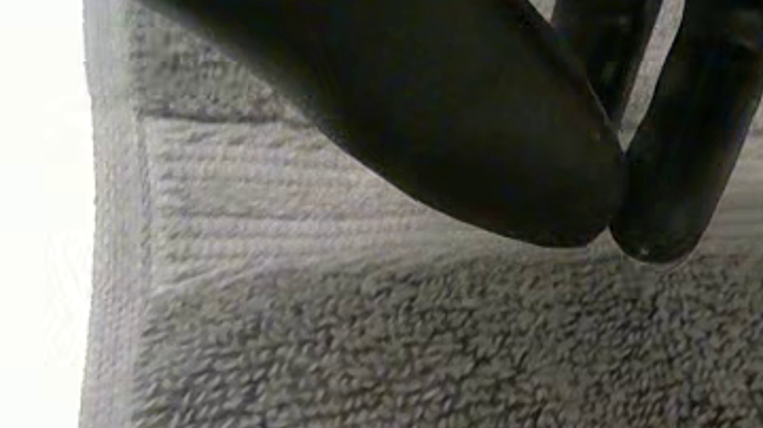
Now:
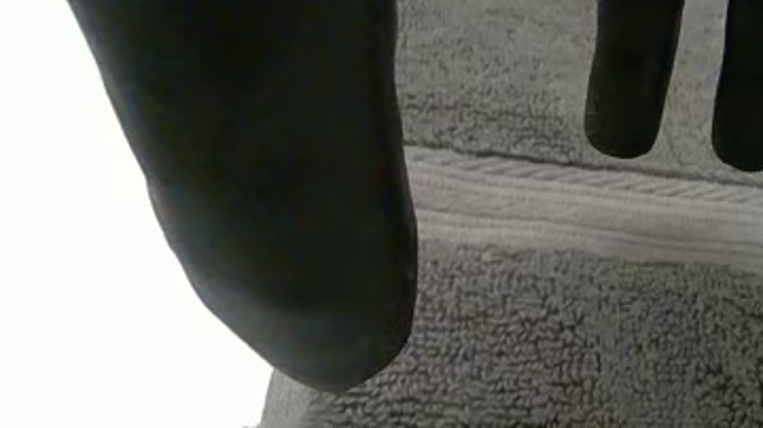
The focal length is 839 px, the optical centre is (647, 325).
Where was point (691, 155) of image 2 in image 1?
hidden
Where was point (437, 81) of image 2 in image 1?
hidden
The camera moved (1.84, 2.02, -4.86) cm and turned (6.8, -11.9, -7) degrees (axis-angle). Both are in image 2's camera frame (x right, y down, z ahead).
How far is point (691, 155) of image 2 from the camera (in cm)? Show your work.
Same point in image 1: hidden, so can't triangulate
Depth by eye ~ 23.3 cm
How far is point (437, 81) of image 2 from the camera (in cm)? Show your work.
Same point in image 1: hidden, so can't triangulate
Depth by eye ~ 22.6 cm
